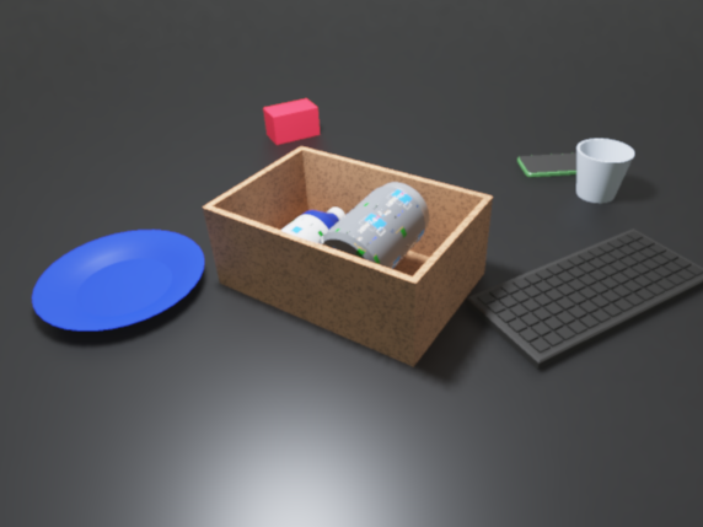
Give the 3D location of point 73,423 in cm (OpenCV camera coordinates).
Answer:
(-28.9, 16.6, 60.9)

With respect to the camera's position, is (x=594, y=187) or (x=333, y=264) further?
(x=594, y=187)

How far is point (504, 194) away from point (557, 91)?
1.687ft

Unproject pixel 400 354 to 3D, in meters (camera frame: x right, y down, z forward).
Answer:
(0.055, 0.103, 0.651)

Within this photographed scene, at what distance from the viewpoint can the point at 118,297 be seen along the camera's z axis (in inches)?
30.21

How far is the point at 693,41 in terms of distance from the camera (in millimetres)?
1583

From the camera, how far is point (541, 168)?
3.269 ft

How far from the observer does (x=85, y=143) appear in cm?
118.6

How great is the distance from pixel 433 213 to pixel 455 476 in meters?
0.350

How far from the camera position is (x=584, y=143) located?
0.916 m

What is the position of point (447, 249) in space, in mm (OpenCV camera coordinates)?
(106, -15, 629)

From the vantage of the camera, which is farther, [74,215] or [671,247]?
[74,215]

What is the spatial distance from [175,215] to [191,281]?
0.217 m

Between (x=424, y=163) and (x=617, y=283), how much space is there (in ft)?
1.428

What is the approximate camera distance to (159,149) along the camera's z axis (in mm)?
1147

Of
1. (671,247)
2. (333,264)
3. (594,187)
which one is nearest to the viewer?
(333,264)

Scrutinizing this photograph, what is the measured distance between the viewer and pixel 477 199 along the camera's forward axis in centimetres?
71.5

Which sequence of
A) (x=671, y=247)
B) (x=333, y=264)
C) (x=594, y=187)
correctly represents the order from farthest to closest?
(x=594, y=187)
(x=671, y=247)
(x=333, y=264)

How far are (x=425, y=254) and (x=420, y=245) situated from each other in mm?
16

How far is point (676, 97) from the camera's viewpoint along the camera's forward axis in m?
1.255

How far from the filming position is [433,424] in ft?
1.920

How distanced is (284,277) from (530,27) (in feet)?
4.737

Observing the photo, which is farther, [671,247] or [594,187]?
[594,187]
